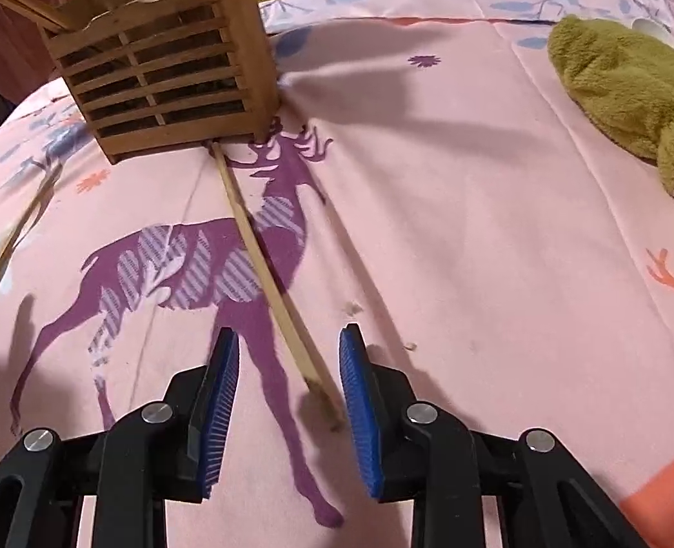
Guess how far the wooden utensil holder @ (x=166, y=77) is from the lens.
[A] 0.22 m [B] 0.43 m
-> [A]
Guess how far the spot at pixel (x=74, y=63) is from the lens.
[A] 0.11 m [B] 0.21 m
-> [B]
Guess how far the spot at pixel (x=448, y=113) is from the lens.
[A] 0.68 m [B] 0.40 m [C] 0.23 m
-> [C]
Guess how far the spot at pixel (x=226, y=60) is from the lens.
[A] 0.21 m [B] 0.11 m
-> [A]
